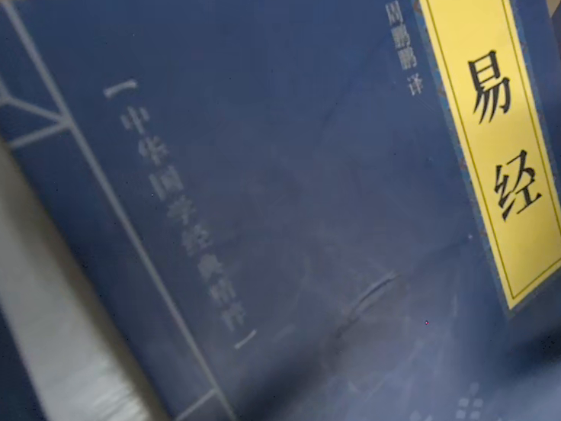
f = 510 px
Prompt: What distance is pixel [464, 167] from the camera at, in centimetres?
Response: 13.0

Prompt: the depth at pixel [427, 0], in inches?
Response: 4.8

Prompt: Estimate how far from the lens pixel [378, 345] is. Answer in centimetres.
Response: 12.4

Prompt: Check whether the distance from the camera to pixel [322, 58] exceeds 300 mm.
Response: No.

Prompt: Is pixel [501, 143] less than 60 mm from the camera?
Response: No.

